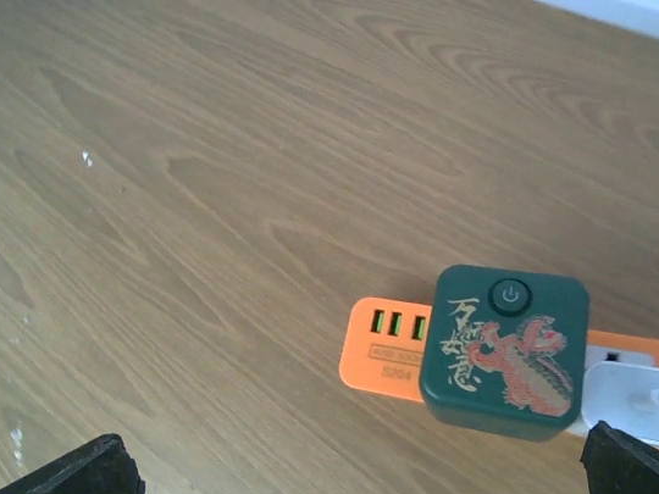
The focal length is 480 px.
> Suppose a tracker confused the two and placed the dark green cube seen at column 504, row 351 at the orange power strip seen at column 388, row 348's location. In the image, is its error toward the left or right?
left
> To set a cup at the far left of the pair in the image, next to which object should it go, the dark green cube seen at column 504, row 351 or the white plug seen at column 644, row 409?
the dark green cube
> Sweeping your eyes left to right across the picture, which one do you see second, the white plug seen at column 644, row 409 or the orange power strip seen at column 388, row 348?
the white plug
